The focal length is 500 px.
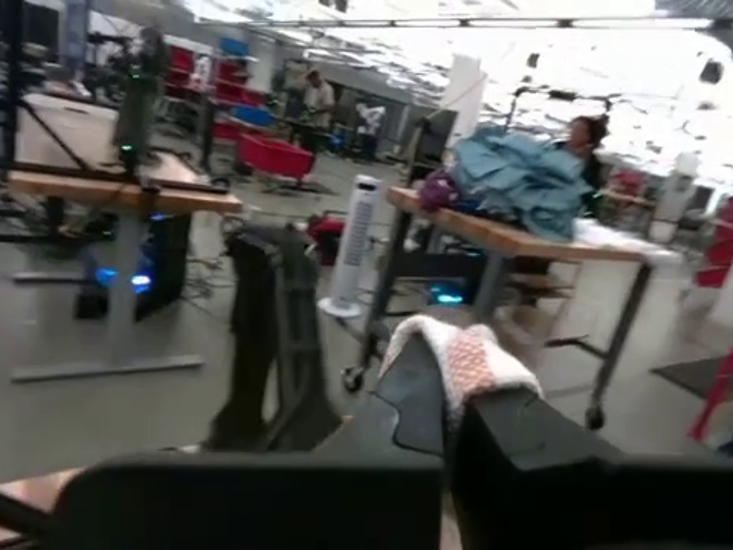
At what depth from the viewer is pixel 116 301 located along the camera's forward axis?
2.04 meters

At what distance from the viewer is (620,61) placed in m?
4.72

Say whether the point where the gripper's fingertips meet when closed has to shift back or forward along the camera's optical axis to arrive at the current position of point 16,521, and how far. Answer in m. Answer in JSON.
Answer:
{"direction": "forward", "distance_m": 0.387}

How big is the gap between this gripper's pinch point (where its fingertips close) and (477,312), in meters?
1.72

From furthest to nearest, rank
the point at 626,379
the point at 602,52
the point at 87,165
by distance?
the point at 602,52 → the point at 626,379 → the point at 87,165

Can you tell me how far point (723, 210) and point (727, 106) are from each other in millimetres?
1040

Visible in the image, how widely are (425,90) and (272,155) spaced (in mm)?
2333

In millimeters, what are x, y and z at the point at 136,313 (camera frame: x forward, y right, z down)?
(2624, -1203, 204)

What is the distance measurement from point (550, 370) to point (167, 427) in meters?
2.31

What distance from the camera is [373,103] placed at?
18.222ft

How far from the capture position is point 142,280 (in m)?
2.62

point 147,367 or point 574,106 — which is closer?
point 147,367

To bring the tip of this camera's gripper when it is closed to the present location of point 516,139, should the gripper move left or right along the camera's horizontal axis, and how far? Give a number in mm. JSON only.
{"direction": "right", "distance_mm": 580}

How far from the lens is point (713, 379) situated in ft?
11.94

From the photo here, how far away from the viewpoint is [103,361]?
218.5 cm

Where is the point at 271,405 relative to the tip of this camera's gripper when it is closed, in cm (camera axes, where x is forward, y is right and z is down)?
(49.9, -13.1, 14.2)

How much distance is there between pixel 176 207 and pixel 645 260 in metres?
2.02

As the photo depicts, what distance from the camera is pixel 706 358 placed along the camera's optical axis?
4.11 m

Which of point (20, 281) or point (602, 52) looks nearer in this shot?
point (20, 281)

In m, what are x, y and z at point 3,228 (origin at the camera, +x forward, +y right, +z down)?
(2.912, -2.101, -0.270)

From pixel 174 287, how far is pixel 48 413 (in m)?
1.13

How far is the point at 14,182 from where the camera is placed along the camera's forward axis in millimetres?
1673

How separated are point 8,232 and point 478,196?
8.796ft

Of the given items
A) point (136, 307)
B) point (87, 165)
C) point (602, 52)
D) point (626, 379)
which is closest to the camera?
point (87, 165)

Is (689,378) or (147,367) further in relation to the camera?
(689,378)

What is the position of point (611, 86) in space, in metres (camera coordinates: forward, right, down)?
(4.825, 2.479, -1.906)

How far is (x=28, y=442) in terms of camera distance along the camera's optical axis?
1687 mm
